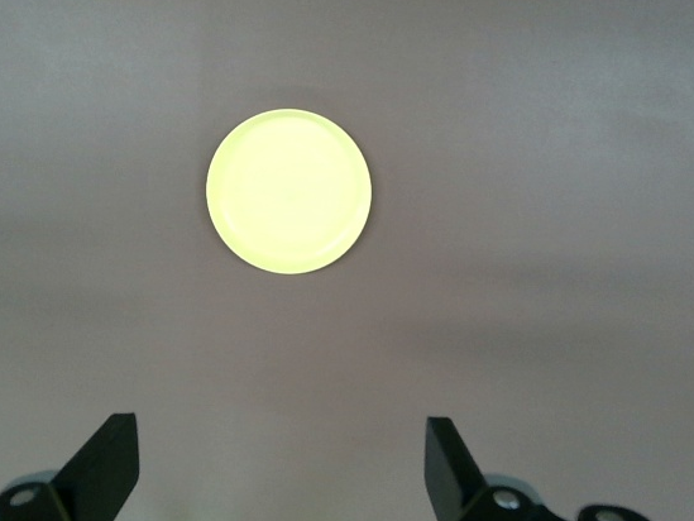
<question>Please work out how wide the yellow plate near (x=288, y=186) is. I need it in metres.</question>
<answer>0.184 metres, roughly.</answer>
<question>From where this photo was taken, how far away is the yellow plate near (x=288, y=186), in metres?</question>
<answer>0.560 metres from the camera.</answer>
